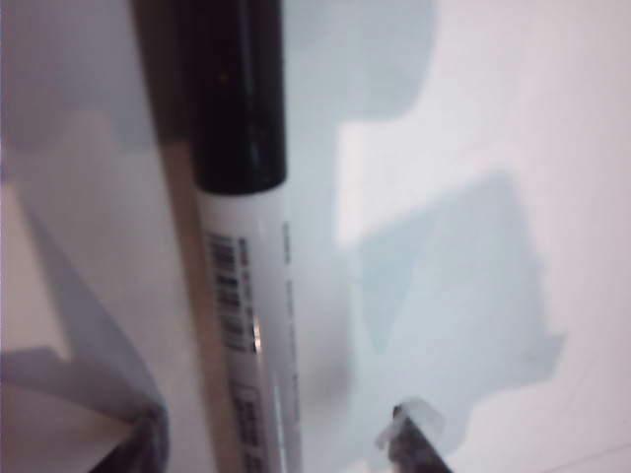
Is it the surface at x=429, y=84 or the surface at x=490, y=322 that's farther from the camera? the surface at x=490, y=322
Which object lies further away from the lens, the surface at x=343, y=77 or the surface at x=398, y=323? the surface at x=398, y=323
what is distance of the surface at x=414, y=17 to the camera around 7.9 centimetres
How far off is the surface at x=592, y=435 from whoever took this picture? around 16.7 centimetres
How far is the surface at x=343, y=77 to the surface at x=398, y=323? around 6.3 centimetres
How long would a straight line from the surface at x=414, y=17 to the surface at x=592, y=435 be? around 16.6 centimetres
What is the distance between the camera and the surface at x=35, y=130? around 7.3 centimetres
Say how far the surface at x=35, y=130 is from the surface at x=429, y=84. around 6.9 centimetres
